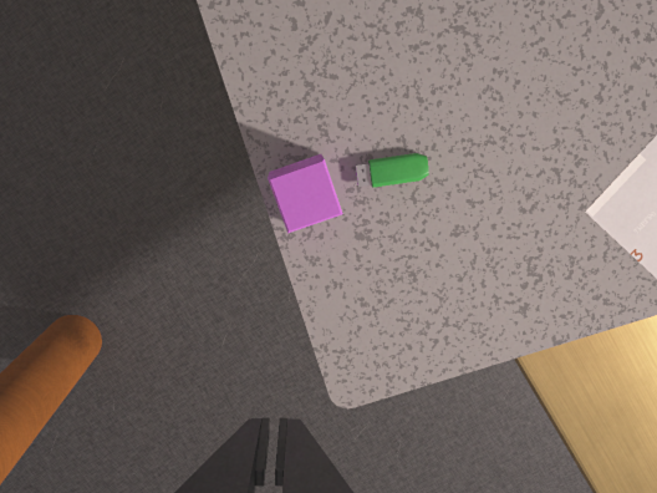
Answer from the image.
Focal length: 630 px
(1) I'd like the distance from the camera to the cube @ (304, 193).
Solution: roughly 14.9 inches
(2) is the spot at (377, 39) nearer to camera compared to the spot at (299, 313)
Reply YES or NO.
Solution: YES
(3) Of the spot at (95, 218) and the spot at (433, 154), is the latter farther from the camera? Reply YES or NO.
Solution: NO
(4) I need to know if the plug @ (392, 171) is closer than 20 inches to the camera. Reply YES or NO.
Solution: YES
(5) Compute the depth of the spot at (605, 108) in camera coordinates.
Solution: roughly 16.3 inches
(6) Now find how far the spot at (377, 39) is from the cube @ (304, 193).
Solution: roughly 4.3 inches
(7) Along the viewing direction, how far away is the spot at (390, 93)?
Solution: roughly 15.9 inches
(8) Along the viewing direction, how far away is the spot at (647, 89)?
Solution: roughly 16.2 inches
